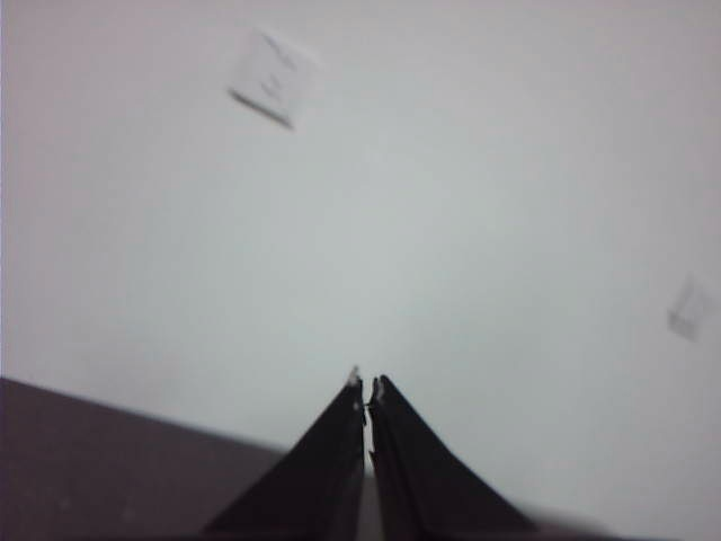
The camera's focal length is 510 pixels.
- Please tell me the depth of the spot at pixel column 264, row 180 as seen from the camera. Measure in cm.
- 69.9 centimetres.
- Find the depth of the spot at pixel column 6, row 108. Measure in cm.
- 60.3 centimetres.
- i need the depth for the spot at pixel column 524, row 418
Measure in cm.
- 93.2 centimetres.
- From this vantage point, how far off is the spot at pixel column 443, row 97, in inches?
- 29.4 inches.
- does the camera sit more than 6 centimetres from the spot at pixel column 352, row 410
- Yes.
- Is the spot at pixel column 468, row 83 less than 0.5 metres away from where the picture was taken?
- No.
